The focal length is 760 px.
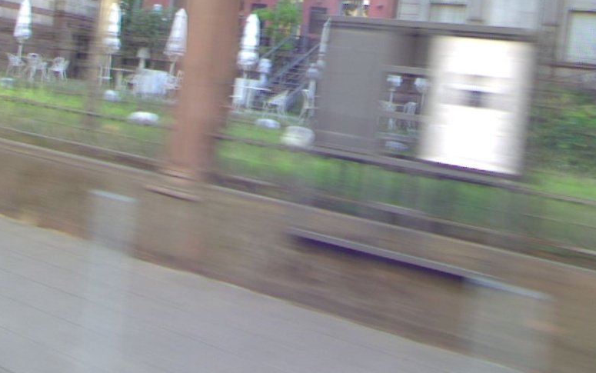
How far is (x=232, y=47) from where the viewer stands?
549cm

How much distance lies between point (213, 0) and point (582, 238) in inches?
110

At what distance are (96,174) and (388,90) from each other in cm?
251

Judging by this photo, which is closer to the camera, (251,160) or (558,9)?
(558,9)

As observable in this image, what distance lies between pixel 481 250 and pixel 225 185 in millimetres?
2135

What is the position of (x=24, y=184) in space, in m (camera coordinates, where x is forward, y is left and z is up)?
(6.21, 2.23, 0.02)

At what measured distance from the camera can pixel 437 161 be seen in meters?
4.36

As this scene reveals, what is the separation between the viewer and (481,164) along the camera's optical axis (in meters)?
4.26

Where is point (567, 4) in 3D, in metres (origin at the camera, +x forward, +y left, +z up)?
(4.11, -1.48, 0.97)

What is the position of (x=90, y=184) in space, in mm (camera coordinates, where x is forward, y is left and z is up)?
(5842, 1596, 24)

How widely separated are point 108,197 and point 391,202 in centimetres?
215

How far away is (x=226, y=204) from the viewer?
521cm

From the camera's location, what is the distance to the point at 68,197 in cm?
596

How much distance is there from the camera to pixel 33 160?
6.20m

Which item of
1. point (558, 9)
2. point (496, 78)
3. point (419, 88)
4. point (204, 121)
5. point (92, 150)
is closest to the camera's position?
point (496, 78)

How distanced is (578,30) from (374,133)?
21.6 m

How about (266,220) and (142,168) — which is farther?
(142,168)

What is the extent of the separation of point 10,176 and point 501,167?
408cm

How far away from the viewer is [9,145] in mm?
6387

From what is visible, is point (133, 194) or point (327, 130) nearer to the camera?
point (327, 130)

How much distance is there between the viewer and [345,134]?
464 centimetres

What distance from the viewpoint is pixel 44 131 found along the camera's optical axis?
7145 millimetres

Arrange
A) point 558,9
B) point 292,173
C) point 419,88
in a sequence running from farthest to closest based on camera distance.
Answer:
1. point 292,173
2. point 419,88
3. point 558,9
